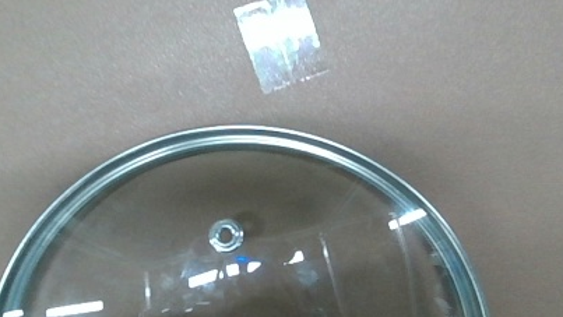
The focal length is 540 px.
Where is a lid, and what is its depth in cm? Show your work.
Location: (254, 238)
Endpoints: (4, 275), (480, 294)
Apparent size = √((480 − 4)² + (294 − 275)²) = 476 px
Actual size ≈ 15.7 cm
Depth = focal length × actual size ÷ apparent size = 540 × 15.7 ÷ 476 = 17.8 cm
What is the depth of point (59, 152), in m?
0.178
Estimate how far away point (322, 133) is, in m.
0.180
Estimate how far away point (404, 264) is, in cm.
18.5
